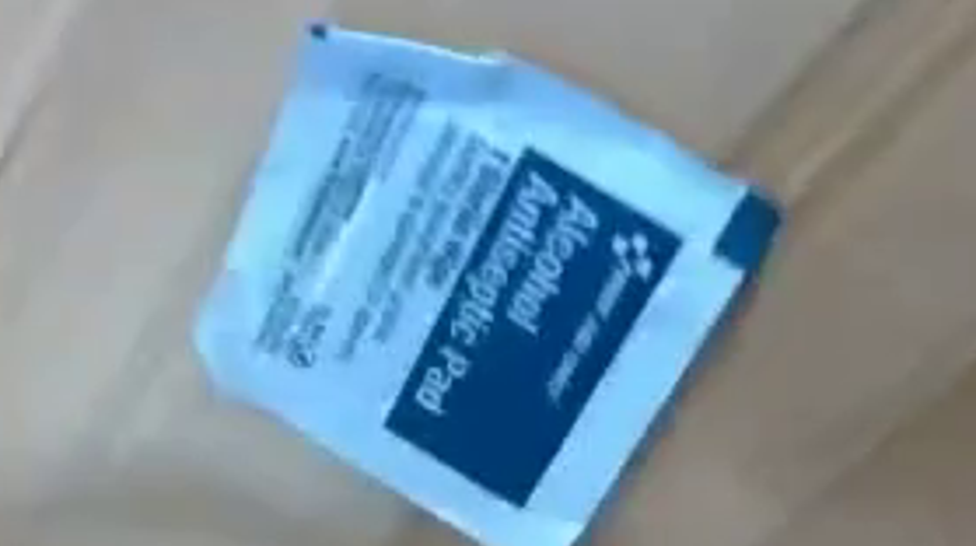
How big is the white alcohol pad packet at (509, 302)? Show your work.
Actual span ≈ 5.0 cm
Edge pixels: (266, 153), (665, 398)
Apparent span = √((665 - 266)² + (398 - 153)²) = 468 px
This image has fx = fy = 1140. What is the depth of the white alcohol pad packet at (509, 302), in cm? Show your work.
Depth = focal length · actual span / apparent span = 1140 · 5.0 / 468 = 12.2 cm
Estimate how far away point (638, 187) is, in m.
0.113
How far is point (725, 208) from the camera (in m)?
0.112
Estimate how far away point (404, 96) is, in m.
0.116
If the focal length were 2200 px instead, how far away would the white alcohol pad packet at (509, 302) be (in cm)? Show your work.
Depth = focal length · actual span / apparent span = 2200 · 5.0 / 468 = 23.5 cm
